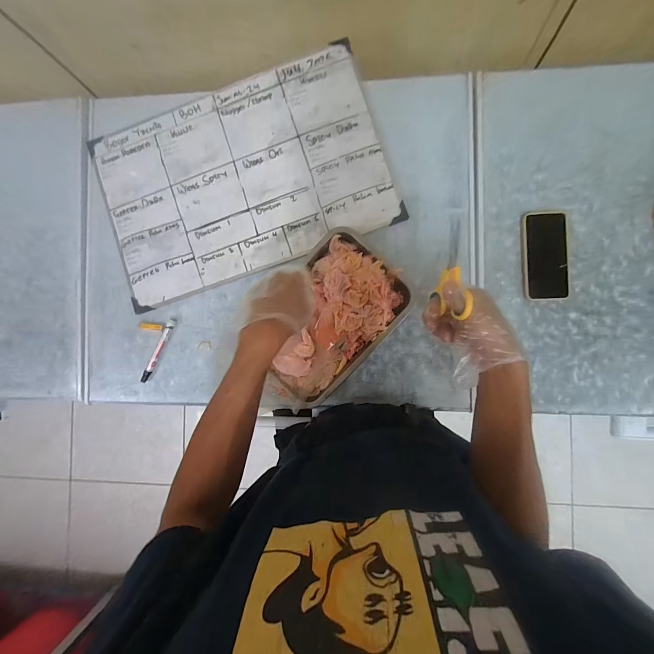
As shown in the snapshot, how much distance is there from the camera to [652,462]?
1.277 m

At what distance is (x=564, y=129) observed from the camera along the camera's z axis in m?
0.582

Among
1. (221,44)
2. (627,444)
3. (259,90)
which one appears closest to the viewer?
(259,90)

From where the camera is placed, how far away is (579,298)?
57.0 centimetres

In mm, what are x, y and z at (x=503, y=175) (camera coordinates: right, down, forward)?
(346, -297, 593)

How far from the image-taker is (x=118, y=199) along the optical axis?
2.109ft

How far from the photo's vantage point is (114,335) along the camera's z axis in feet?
2.114

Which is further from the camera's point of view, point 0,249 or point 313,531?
point 0,249

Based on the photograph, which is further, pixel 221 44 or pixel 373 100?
pixel 221 44

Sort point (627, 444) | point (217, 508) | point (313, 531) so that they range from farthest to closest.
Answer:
point (627, 444) > point (217, 508) > point (313, 531)

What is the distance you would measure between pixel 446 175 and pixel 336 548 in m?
0.644

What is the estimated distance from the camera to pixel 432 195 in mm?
600

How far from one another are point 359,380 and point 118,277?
1.824 ft

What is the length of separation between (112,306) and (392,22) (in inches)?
34.80

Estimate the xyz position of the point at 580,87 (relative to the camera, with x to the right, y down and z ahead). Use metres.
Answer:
(0.484, -0.456, 0.576)

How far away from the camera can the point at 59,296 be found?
26.07 inches

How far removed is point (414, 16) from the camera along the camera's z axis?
2.195ft

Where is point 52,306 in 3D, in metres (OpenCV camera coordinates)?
(-0.597, -0.044, 0.658)

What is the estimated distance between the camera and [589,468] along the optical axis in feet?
4.326

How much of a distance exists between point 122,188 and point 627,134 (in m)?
1.005

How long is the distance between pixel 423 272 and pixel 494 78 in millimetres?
416

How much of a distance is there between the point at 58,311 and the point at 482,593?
0.852 m

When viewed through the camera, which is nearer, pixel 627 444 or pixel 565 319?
pixel 565 319
